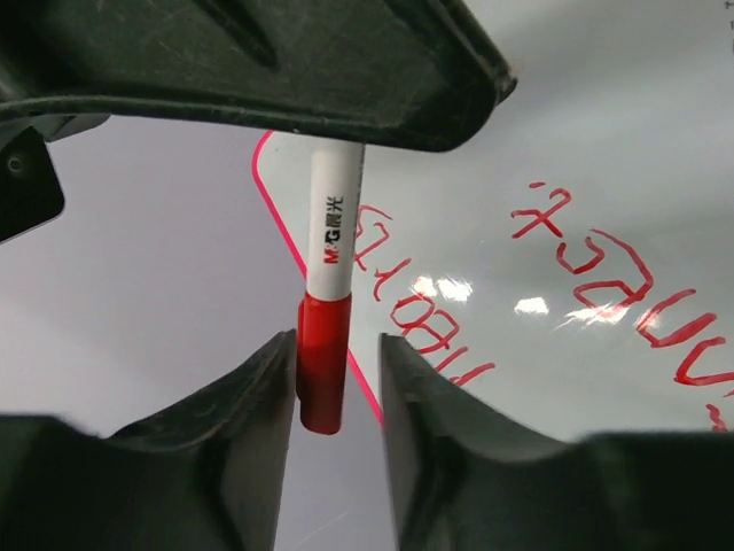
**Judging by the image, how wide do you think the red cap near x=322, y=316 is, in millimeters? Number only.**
12

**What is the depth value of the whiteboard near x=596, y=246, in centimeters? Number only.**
23.6

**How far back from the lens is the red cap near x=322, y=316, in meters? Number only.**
0.112

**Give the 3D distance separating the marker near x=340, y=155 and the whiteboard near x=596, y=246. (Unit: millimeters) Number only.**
189

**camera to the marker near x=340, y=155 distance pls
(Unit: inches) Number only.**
3.6

